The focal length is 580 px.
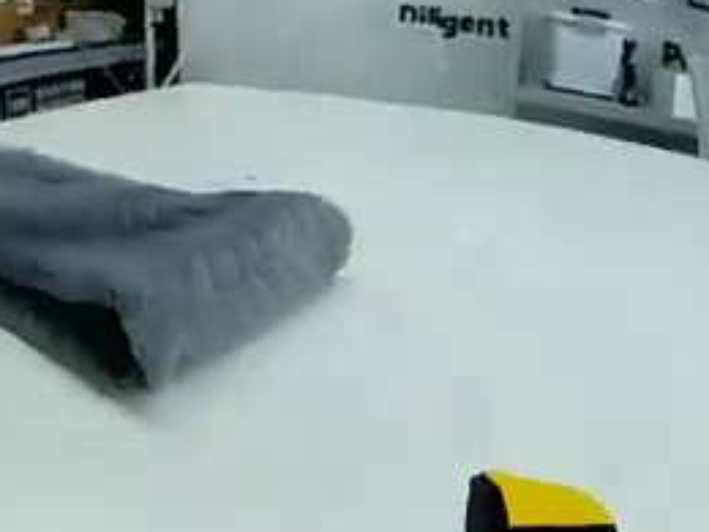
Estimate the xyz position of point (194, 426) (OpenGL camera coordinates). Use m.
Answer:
(-0.064, -0.069, -0.231)

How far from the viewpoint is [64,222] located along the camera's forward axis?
0.306 meters

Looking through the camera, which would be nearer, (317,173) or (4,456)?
(4,456)

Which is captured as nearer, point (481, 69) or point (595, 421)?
point (595, 421)

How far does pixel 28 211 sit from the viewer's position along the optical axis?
31.0 cm

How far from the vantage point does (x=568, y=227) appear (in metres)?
0.506

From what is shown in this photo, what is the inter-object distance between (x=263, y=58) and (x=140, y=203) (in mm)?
2379

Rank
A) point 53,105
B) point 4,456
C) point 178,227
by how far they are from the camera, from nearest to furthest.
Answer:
point 4,456, point 178,227, point 53,105

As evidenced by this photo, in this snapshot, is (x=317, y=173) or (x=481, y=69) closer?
(x=317, y=173)

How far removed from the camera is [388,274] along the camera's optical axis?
389 millimetres

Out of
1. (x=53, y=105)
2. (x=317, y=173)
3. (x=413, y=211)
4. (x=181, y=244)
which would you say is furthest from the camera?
(x=53, y=105)

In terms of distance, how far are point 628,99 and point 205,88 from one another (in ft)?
4.988

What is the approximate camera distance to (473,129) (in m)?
0.887

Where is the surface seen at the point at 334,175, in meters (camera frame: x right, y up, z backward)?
(-0.020, 0.091, -0.586)

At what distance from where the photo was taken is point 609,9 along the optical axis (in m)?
2.108

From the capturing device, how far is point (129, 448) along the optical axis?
21.2 cm

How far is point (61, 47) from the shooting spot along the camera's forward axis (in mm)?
2087

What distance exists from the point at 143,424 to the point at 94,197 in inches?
7.71

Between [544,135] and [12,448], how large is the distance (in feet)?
2.928

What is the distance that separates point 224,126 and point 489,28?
73.46 inches

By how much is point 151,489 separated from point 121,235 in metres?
0.159

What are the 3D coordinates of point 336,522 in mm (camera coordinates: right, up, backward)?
(-1, -92, -195)

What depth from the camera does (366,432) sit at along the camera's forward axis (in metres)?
0.243
